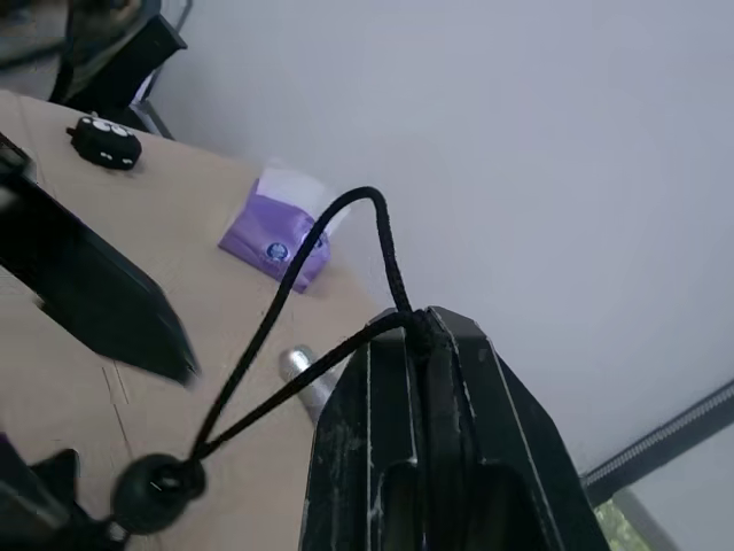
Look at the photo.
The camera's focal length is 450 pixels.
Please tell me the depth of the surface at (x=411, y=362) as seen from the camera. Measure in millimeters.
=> 76
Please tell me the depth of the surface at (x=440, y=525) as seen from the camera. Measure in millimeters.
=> 62
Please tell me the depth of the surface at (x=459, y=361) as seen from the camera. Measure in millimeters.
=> 72
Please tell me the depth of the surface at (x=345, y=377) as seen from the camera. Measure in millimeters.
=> 75
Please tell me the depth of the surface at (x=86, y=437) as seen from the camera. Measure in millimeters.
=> 270
